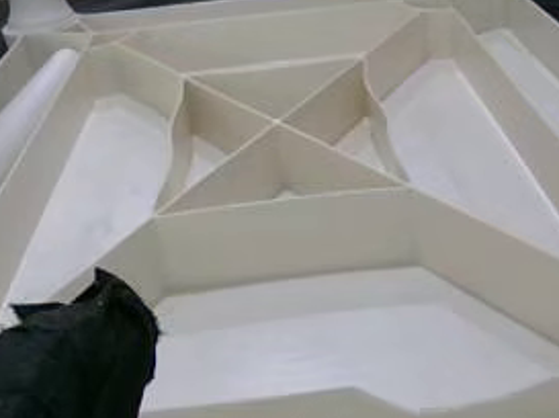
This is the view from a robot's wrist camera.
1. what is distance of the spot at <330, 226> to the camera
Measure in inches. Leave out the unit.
13.4
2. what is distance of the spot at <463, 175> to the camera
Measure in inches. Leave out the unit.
15.3
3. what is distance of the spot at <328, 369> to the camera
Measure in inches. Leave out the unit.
11.2
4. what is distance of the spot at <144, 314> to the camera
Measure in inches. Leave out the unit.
4.2
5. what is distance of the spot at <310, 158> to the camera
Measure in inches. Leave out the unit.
15.3
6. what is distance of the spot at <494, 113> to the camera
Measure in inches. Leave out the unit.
17.4
